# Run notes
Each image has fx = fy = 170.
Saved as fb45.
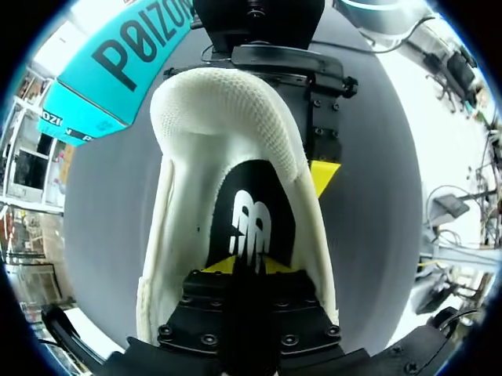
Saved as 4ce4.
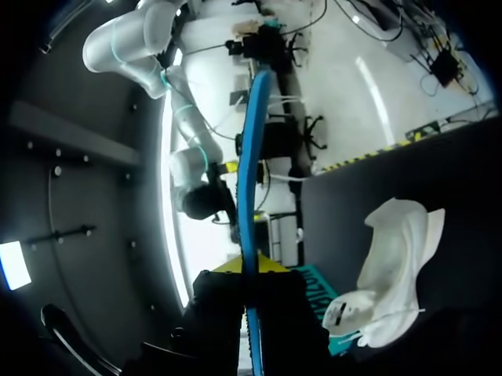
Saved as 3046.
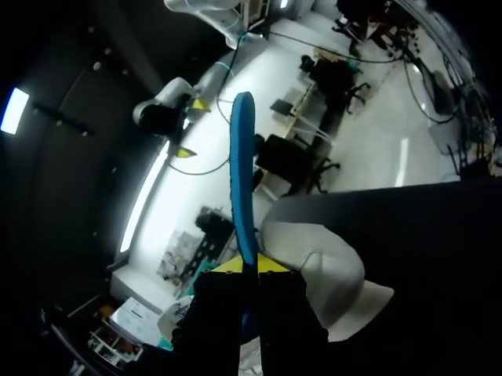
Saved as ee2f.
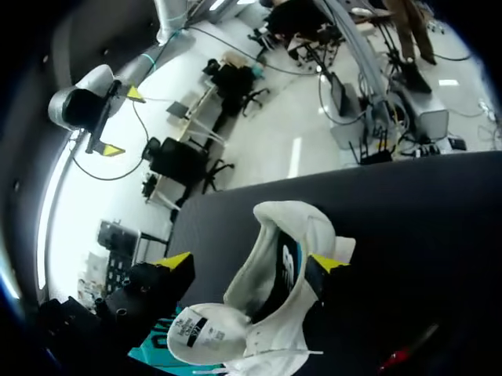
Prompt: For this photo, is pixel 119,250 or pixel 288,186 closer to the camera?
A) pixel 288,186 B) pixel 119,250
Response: A

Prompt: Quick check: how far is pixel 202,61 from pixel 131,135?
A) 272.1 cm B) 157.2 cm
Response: A

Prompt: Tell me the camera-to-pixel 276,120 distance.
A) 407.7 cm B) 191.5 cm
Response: B

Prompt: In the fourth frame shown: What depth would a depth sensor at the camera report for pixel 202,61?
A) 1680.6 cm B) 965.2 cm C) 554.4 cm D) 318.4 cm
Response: D

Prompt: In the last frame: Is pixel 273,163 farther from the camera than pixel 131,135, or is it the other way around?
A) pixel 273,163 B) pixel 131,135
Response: B

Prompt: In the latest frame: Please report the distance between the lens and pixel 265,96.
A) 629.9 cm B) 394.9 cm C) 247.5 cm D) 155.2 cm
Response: C

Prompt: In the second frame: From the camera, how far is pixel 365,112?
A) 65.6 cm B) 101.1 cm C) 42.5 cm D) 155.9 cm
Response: B

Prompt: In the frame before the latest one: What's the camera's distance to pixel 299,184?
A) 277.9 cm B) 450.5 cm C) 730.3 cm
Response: A

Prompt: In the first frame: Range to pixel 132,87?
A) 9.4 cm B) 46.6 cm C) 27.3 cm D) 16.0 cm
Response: D

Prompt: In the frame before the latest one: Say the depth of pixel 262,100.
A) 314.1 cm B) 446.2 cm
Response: A

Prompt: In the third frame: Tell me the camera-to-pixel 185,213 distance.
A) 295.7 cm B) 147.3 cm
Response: A

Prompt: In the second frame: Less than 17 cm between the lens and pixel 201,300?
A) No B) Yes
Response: B

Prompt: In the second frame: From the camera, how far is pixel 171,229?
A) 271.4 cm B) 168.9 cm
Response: A

